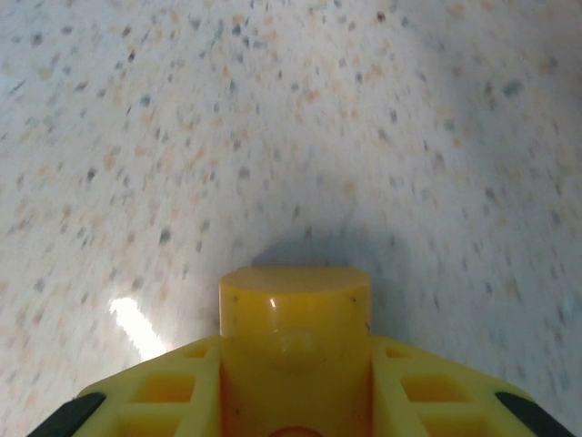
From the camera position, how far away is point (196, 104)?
0.327ft

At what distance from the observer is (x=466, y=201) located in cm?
9.8

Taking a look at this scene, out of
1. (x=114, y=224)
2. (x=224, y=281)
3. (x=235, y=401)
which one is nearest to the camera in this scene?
(x=235, y=401)

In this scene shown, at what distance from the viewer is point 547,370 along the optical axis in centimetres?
9.9

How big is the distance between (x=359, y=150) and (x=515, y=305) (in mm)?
62

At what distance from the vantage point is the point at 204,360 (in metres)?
0.075

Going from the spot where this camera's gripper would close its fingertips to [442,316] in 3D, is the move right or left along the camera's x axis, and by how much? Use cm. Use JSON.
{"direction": "right", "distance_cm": 4.1}

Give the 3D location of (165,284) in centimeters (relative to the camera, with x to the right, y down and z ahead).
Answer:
(-3.6, 1.8, 10.2)

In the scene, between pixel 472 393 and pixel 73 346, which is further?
pixel 73 346

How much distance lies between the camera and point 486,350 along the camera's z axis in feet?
0.327

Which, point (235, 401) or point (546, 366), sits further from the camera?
point (546, 366)

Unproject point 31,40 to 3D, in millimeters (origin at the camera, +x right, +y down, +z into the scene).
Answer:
(-74, -52, 100)

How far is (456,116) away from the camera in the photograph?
9.8cm

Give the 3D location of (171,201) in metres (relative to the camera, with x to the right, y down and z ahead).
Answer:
(-0.034, -0.006, 0.101)

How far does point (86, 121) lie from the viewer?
10.1 cm

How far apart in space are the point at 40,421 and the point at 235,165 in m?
0.095

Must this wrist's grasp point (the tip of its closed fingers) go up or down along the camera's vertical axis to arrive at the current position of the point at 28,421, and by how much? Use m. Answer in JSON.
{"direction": "down", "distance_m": 0.024}

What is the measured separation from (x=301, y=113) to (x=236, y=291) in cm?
5.3

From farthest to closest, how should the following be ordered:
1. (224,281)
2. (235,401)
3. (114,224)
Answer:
(114,224), (224,281), (235,401)

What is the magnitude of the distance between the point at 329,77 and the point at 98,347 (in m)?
0.101

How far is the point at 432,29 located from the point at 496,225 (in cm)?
5.7

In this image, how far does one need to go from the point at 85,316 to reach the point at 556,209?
13.7 centimetres

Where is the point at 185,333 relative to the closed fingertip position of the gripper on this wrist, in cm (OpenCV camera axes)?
(-3.2, -0.3, 0.9)

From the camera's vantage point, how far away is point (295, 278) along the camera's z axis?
0.277ft

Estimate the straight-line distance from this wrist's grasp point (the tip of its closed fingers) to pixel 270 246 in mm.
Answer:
30

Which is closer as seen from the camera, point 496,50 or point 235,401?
point 235,401

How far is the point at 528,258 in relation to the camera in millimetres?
98
